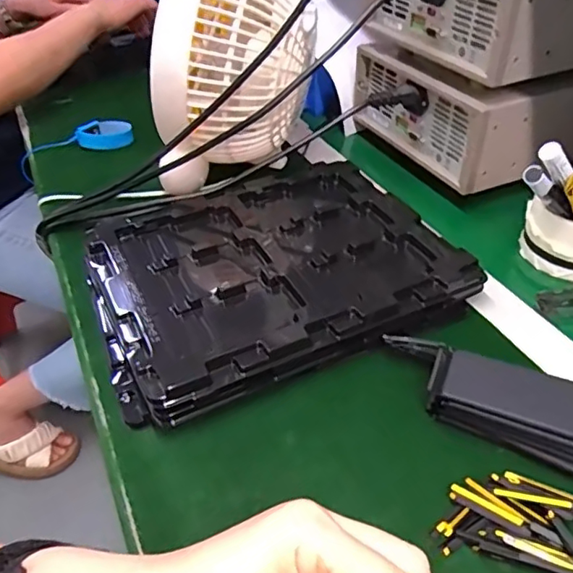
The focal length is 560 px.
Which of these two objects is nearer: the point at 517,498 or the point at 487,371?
the point at 517,498

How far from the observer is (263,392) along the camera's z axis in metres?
0.39

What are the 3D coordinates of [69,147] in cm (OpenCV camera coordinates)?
(-27.8, -17.7, 69.9)

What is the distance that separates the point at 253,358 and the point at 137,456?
0.325 ft

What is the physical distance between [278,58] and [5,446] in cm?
100.0

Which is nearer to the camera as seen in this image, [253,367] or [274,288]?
[253,367]

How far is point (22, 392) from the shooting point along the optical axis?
107.9 cm

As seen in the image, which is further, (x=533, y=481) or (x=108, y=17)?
(x=108, y=17)

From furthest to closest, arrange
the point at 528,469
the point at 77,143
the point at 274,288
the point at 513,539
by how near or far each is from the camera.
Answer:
the point at 77,143 > the point at 274,288 > the point at 528,469 > the point at 513,539

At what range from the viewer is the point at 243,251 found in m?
0.49

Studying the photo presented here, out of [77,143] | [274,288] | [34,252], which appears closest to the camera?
[274,288]

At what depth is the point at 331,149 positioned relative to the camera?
0.69 metres

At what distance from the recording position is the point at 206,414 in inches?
14.94

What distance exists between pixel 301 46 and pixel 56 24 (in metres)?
0.42

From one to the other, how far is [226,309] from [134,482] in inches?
5.68

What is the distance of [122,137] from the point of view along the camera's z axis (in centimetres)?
69.5

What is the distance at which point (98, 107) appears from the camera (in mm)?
805

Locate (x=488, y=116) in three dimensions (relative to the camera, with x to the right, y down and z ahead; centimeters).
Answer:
(18.0, -15.2, 50.7)

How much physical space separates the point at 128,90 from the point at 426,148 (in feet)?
1.57

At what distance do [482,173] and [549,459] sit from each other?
29.8 centimetres

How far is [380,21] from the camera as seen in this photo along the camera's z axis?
62.3 centimetres

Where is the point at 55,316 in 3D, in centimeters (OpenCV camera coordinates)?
(-64.0, 8.3, 151.3)

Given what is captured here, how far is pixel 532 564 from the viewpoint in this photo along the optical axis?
30.3cm
